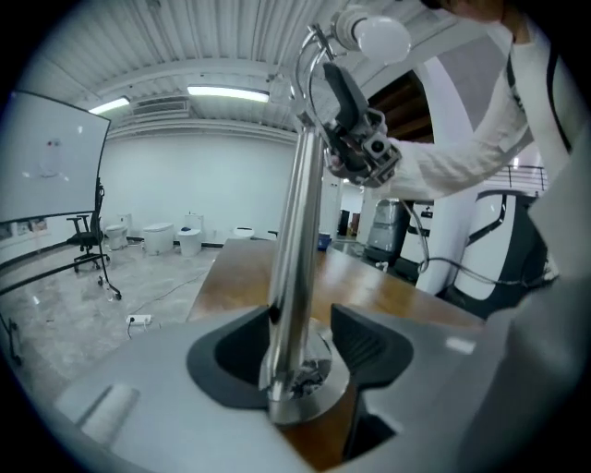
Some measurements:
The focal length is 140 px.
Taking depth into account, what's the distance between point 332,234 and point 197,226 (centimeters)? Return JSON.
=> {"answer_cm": 307.0}
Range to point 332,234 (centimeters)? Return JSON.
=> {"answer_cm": 354.5}
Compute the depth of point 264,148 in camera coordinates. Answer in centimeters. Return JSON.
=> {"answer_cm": 254.1}
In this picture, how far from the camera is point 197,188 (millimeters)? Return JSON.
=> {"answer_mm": 2291}
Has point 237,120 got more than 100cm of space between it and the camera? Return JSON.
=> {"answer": true}
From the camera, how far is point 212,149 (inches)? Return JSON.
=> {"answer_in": 87.6}
